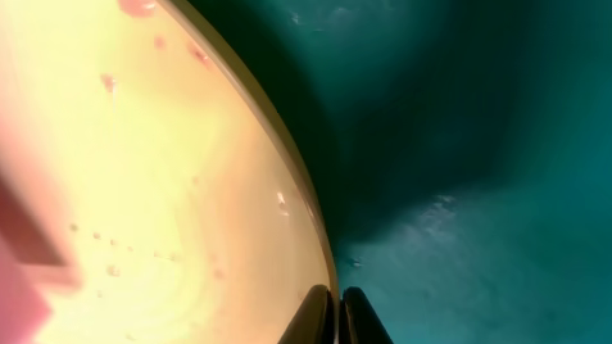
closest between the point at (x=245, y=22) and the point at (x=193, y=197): the point at (x=245, y=22)
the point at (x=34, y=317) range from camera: 15 centimeters
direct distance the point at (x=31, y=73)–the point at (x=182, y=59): 4 centimeters
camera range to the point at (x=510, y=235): 10 centimeters
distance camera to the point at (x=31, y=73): 11 centimeters
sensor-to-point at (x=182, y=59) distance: 9 centimeters
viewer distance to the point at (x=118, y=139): 11 centimeters
